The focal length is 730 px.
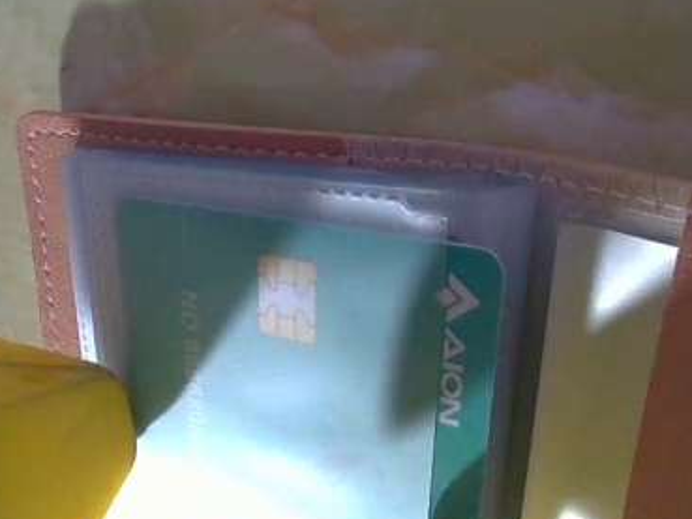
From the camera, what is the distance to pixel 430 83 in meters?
0.092

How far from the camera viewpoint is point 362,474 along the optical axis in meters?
0.093

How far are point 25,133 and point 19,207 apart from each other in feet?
0.046

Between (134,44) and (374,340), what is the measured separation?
0.195 feet

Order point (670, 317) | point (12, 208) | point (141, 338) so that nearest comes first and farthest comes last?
point (670, 317) → point (141, 338) → point (12, 208)

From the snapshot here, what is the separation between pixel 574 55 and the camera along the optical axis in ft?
0.275

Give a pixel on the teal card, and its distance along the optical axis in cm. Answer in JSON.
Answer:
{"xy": [280, 371], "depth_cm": 9.5}

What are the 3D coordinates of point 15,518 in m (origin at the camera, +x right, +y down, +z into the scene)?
(-0.039, 0.030, 0.083)

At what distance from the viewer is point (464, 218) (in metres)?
0.079

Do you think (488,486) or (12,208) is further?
(12,208)

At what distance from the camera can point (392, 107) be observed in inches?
3.73

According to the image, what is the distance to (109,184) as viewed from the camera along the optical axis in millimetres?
103

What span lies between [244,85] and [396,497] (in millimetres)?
60

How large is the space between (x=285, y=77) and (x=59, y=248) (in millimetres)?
56

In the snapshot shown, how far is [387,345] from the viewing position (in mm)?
86

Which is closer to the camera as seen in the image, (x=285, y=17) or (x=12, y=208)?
(x=285, y=17)

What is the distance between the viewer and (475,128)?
0.091 m

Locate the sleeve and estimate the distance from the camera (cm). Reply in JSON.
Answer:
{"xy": [205, 184], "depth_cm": 9.4}

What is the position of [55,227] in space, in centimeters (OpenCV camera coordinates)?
(-5.1, -0.6, 12.7)
